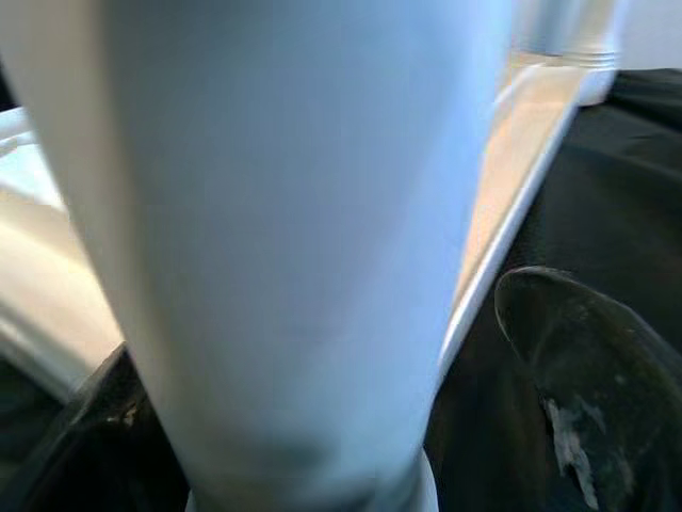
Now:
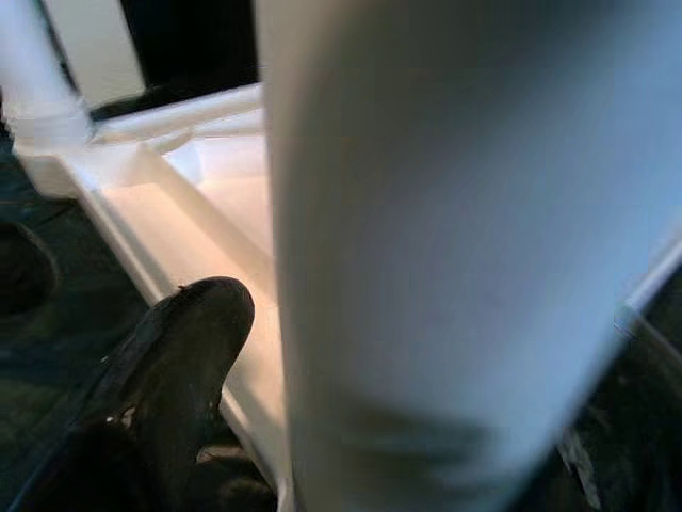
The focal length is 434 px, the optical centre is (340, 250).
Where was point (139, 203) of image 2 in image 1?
out of view
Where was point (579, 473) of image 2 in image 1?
on the gripper
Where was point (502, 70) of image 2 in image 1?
out of view
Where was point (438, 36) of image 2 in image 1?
out of view
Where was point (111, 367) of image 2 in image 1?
on the gripper
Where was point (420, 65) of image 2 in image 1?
out of view
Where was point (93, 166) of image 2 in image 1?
out of view
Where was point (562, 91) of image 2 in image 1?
out of view
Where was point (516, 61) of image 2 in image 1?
out of view
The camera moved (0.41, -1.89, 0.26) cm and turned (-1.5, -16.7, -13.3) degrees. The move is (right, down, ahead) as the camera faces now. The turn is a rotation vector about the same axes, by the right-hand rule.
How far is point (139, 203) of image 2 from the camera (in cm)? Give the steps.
Same point in image 1: out of view, so can't triangulate
Depth by eye: about 23.6 cm
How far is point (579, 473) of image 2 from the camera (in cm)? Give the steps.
Same point in image 1: it moves with the camera, so can't triangulate
Depth by eye: about 6.1 cm
